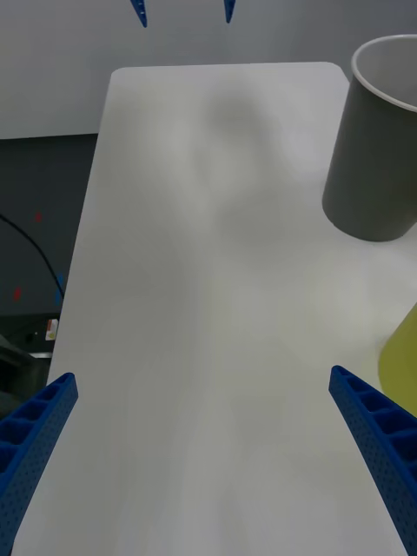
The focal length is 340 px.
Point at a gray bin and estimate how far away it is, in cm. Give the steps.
Pixel: (369, 166)
Edge pixels: (369, 42), (369, 241)
Size in the image = 241 - 42 = 199 px
Real size ≈ 27.9 cm
Distance from the camera = focal length × real size / size in the image = 340 × 27.9 / 199 = 47.7 cm
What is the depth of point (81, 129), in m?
1.920
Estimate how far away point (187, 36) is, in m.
1.581
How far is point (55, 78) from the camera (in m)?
1.674
